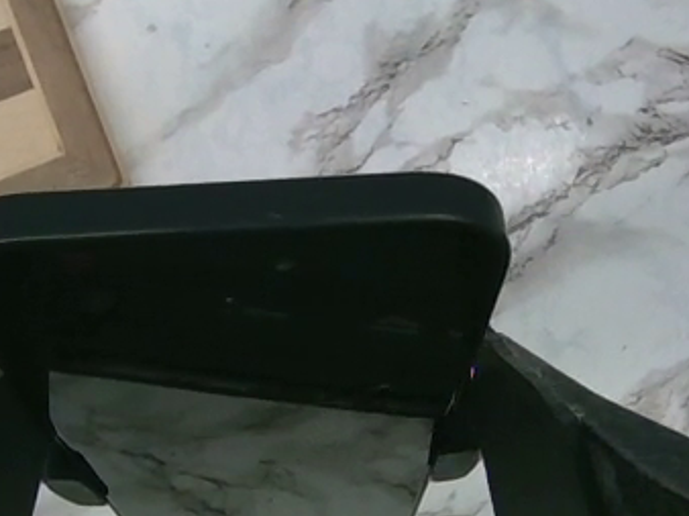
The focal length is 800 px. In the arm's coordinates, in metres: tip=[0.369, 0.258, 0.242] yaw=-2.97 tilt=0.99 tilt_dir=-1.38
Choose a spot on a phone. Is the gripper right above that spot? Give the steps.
Phone: at (231, 288)
Where the gripper would land: (264, 357)
Error right in the picture ≈ -0.001 m
Error up in the picture ≈ 0.010 m
Picture right, in the arm's axes = (cos(yaw), sin(yaw)) = (cos(-2.97), sin(-2.97)) = (-0.985, -0.171)
Picture up, in the arm's axes = (-sin(yaw), cos(yaw)) = (0.171, -0.985)
Move = error right · picture right + error up · picture up = -0.001 · (-0.985, -0.171) + 0.010 · (0.171, -0.985) = (0.003, -0.010) m
New position = tip + move = (0.369, 0.258) + (0.003, -0.010) = (0.372, 0.248) m
Length of the move = √(0.003² + (-0.010)²) = 0.010 m
Lined up (within 0.02 m)? 0.010 < 0.02, so yes
